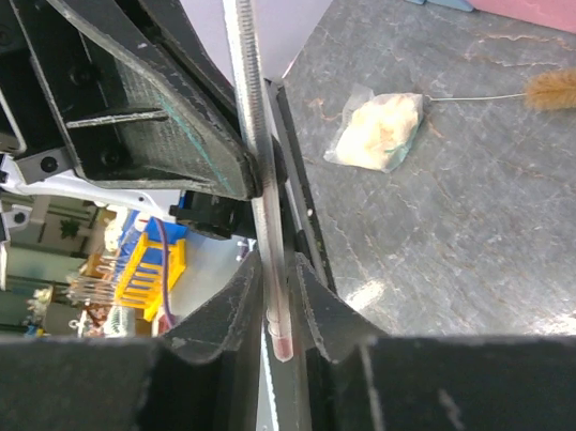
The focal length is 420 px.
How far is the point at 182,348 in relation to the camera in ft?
0.220

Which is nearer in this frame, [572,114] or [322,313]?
[322,313]

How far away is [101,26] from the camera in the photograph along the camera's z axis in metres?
0.116

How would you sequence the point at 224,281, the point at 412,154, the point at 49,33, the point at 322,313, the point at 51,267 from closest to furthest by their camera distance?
the point at 322,313 < the point at 49,33 < the point at 412,154 < the point at 224,281 < the point at 51,267

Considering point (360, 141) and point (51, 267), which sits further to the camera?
point (51, 267)

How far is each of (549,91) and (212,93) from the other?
26.3cm

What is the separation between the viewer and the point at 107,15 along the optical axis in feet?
0.388

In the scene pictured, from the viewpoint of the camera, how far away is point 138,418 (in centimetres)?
3.2

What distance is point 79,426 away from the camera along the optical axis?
1.18 inches

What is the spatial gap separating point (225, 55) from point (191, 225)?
36.5 cm

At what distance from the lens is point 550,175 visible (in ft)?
0.944

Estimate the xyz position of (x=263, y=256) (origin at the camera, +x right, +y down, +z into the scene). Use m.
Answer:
(-0.008, 0.013, 0.133)

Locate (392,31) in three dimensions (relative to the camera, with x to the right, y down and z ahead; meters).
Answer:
(0.120, -0.212, 0.475)

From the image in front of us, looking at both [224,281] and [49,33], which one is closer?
[49,33]

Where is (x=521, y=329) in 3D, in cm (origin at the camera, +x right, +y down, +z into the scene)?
(15.6, 7.6, 28.2)

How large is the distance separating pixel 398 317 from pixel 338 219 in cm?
14.3

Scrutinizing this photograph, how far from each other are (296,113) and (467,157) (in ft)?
1.085

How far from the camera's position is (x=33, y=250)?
3.951 metres

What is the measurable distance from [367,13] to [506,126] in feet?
0.937

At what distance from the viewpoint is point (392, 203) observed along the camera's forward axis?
1.352ft

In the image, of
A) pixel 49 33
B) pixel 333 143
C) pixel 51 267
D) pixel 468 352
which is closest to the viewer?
pixel 468 352

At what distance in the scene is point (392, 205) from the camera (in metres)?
0.411

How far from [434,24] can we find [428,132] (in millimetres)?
120
